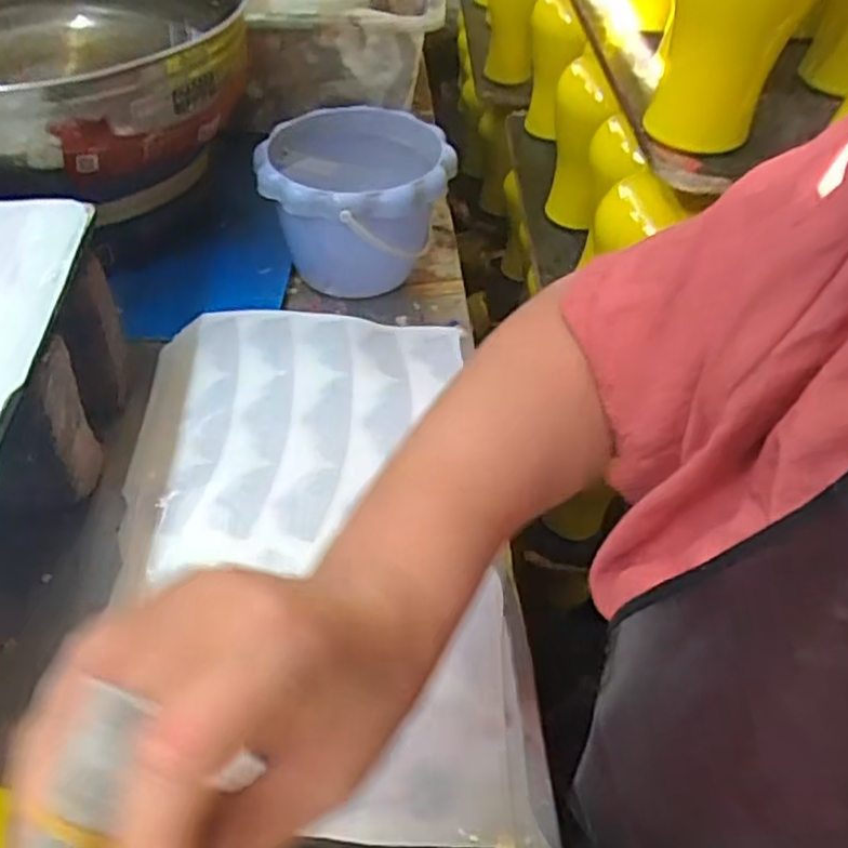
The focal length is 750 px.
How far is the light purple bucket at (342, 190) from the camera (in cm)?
66.2
